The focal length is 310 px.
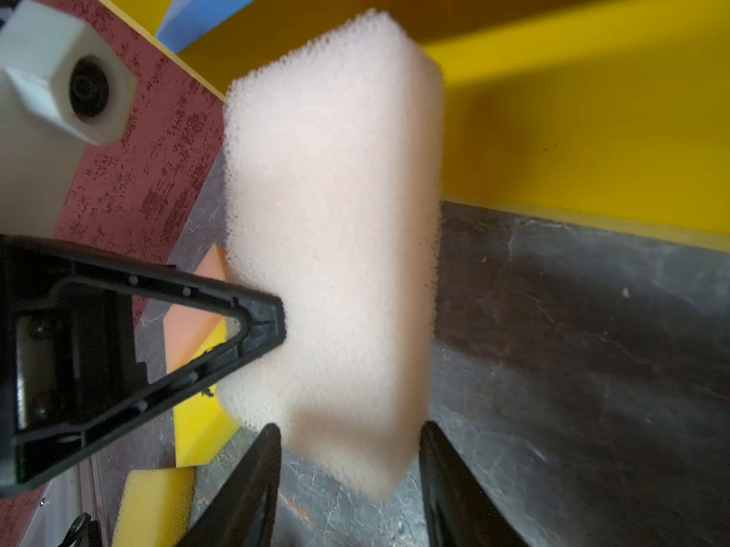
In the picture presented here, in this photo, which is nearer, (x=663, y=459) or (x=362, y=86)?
(x=362, y=86)

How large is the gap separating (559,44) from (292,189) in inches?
6.46

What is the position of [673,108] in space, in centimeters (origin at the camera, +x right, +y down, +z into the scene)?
(12.2, -6.2, 12.9)

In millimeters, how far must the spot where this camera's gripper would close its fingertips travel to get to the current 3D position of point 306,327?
34

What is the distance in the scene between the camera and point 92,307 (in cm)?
9.4

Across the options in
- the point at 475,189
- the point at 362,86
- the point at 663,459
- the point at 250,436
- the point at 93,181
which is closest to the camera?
the point at 362,86

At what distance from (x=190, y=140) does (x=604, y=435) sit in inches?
23.02

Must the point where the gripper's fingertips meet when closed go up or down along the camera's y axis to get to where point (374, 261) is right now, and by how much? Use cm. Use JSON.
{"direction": "up", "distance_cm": 5.2}

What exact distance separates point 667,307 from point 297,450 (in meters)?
0.144

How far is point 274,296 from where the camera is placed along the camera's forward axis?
0.105 m

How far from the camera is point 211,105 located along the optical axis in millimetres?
489

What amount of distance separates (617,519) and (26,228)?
0.743 ft

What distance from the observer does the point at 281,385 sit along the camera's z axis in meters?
0.109

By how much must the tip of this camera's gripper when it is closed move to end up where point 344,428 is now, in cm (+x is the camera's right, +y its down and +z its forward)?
(0.1, -0.1, 0.5)

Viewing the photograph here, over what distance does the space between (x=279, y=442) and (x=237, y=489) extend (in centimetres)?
2.4

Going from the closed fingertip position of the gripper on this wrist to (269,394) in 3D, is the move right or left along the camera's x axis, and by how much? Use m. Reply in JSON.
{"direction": "left", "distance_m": 0.027}

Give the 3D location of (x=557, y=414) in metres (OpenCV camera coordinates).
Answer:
(0.076, 0.052, 0.130)

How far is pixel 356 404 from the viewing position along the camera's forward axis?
0.098m

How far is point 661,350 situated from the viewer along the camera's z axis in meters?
0.119

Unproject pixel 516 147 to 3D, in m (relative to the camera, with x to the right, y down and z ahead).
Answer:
(0.077, -0.061, 0.163)

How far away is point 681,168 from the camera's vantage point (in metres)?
0.122

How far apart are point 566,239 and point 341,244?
11.2cm

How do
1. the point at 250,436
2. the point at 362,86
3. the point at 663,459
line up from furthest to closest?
the point at 250,436
the point at 663,459
the point at 362,86

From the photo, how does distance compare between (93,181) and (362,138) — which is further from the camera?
(93,181)

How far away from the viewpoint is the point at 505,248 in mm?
162

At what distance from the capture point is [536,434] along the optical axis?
0.132 metres
